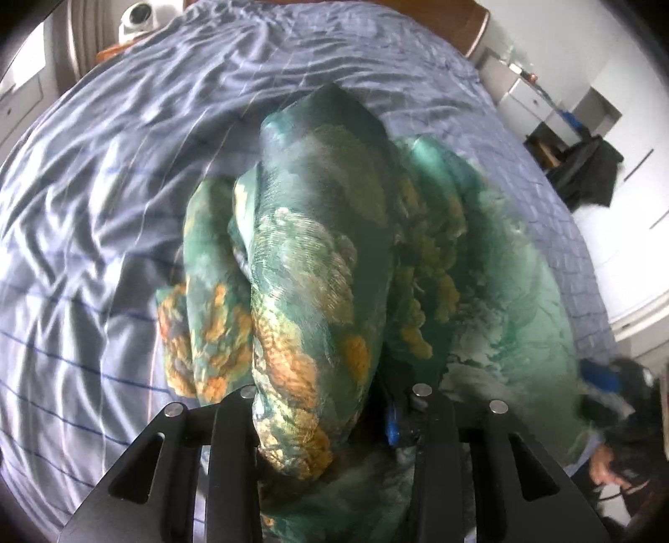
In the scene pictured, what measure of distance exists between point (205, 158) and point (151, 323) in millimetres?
169

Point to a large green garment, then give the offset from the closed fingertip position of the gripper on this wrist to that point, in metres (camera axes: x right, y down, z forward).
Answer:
(317, 267), offset (-0.004, -0.038, -0.063)

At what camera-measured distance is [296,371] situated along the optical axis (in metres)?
0.063

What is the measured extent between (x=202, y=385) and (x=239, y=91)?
0.378 m

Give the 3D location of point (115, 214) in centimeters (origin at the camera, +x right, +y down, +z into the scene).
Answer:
(-19.4, -5.8, 16.5)

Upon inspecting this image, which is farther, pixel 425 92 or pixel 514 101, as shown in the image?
pixel 514 101

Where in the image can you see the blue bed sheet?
(83, 234)

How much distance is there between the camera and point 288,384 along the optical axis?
0.063 meters

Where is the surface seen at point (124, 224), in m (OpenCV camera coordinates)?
(-0.178, -0.048, 0.166)

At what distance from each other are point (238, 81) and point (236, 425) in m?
0.456

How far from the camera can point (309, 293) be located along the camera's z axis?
67 millimetres

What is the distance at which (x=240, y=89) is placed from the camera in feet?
0.958

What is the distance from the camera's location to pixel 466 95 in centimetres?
71.1

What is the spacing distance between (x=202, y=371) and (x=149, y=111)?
34.5 cm

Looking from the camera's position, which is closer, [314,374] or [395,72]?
[314,374]

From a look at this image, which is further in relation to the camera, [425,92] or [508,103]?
[508,103]

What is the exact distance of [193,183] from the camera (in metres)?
0.204

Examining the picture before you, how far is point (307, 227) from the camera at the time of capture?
0.070 meters

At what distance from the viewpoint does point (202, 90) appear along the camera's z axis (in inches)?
10.90
